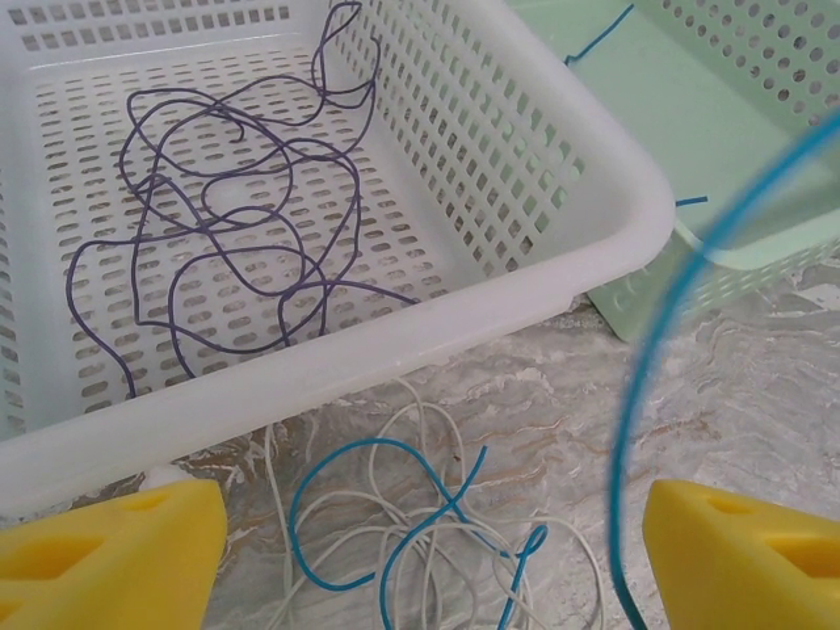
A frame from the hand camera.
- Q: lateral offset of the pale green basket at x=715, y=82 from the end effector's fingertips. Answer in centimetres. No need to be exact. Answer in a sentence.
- The lateral shift required before the jaws line up with the pale green basket at x=715, y=82 is 22 cm to the right.
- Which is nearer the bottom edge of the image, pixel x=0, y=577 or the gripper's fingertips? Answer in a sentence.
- Pixel x=0, y=577 is closer to the bottom edge than the gripper's fingertips.
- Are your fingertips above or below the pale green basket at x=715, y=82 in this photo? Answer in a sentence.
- In the photo, the fingertips are below the pale green basket at x=715, y=82.
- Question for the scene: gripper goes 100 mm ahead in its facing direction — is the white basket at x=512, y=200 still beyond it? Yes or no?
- Yes.
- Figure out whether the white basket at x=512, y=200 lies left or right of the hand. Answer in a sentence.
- To line up with the white basket at x=512, y=200, the gripper must shift right.
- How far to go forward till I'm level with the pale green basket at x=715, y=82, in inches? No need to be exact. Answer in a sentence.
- Measured along the approach axis, the fingertips are short of the pale green basket at x=715, y=82 by 15 in.
